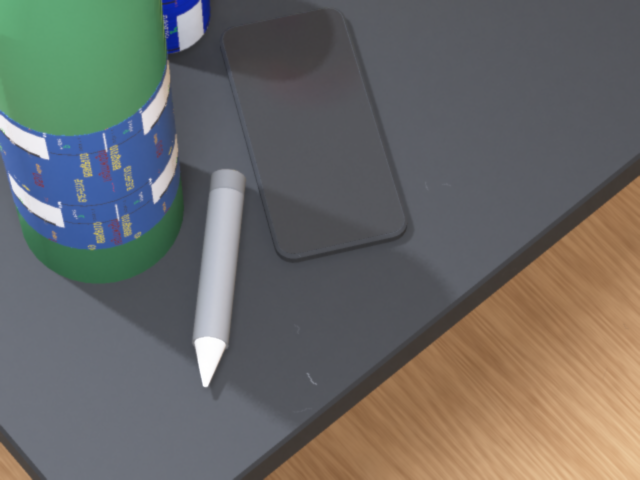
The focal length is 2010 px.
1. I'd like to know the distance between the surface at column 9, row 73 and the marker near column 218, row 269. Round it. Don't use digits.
twenty centimetres
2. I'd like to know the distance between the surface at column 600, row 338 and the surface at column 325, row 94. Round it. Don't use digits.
seventy-six centimetres
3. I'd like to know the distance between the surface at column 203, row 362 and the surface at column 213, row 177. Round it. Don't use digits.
eleven centimetres
